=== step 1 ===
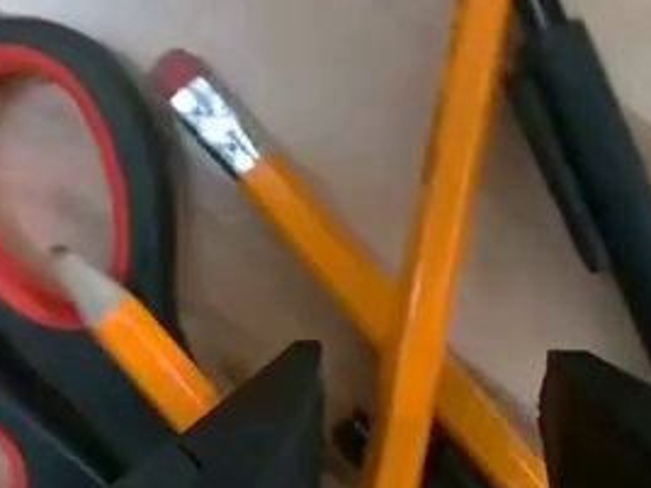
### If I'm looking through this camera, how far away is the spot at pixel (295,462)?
Maybe 8.1 centimetres.

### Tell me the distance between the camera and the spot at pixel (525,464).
Looks like 11.3 centimetres.

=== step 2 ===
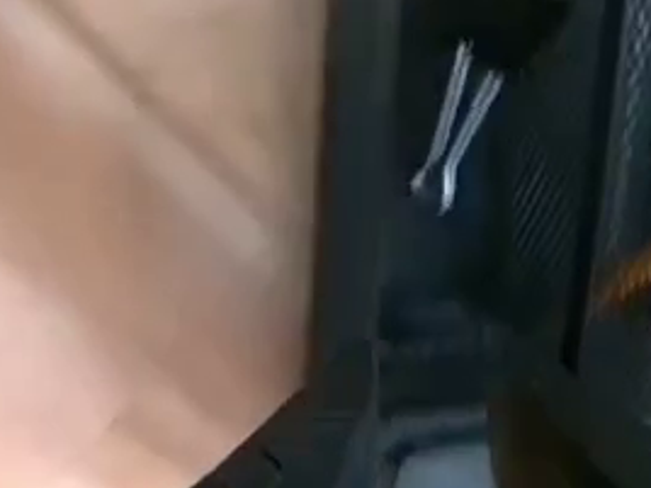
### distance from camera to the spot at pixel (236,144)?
I'd say 17.7 centimetres.

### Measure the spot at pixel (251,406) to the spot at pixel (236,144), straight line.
Around 6.5 centimetres.

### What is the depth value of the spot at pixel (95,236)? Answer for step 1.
The depth is 11.8 centimetres.

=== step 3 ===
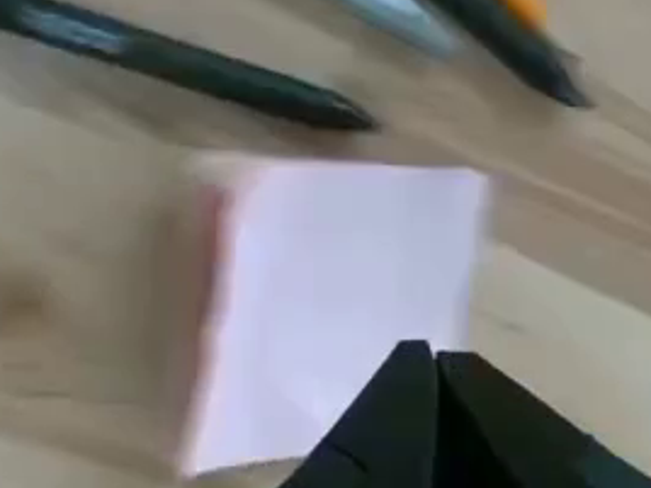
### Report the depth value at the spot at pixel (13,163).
Close to 18.3 centimetres.

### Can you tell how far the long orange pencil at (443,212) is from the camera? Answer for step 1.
The depth is 9.8 centimetres.

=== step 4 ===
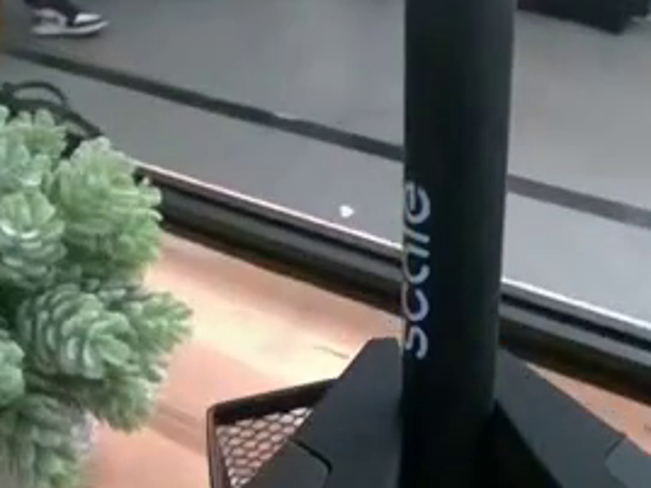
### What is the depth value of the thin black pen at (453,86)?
It's about 7.1 centimetres away.

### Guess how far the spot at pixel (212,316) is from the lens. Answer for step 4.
Looks like 34.9 centimetres.

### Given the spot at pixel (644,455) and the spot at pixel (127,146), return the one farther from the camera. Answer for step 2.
It's the spot at pixel (127,146).

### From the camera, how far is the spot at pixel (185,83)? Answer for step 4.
About 243.3 centimetres.

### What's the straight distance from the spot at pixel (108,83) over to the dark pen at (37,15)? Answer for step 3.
Around 2.1 centimetres, point to point.

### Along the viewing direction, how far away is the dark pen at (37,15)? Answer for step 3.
I'd say 17.2 centimetres.

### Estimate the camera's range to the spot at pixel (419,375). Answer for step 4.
That's 8.1 centimetres.

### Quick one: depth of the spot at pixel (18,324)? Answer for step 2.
Close to 17.2 centimetres.

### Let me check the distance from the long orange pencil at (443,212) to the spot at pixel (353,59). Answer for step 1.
My estimate is 2.9 centimetres.

